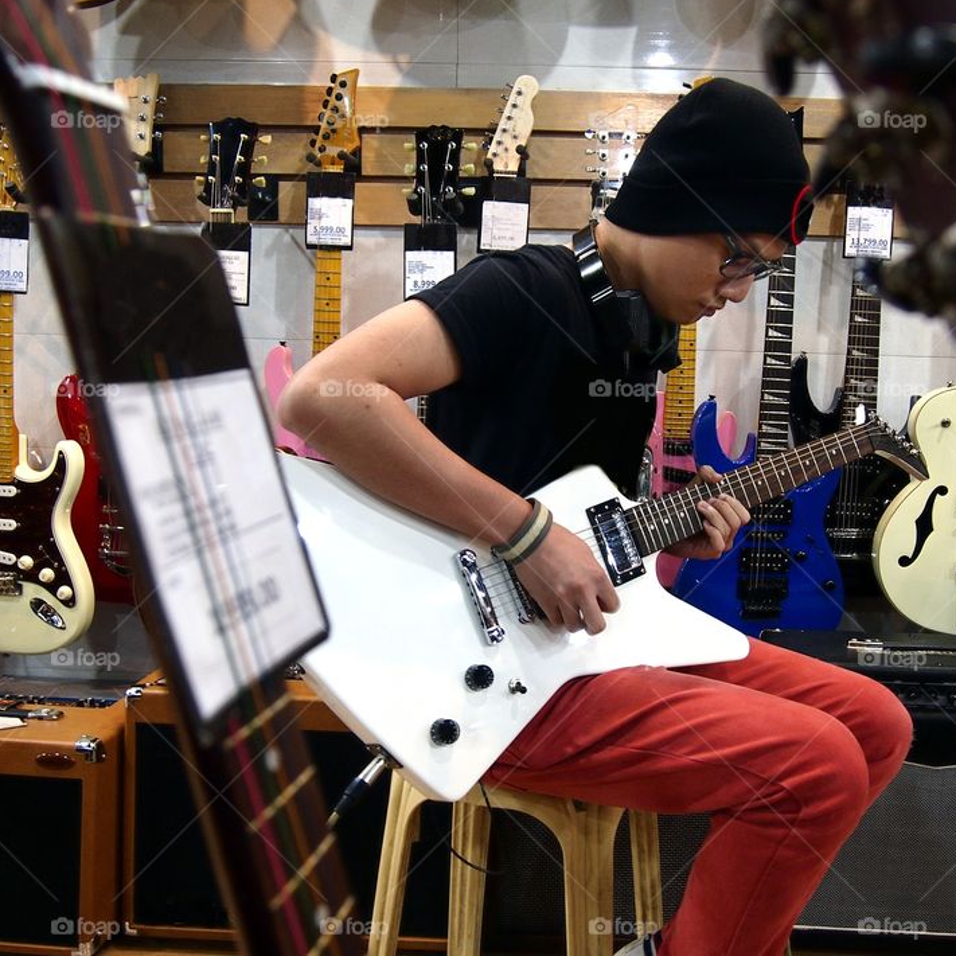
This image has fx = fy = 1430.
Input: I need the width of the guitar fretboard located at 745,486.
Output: 5.1 centimetres.
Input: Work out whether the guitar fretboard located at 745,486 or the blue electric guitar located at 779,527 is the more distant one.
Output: The blue electric guitar.
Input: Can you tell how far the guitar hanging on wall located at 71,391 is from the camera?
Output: 255.0 centimetres.
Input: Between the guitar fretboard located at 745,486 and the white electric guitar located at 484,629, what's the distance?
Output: 45.9 centimetres.
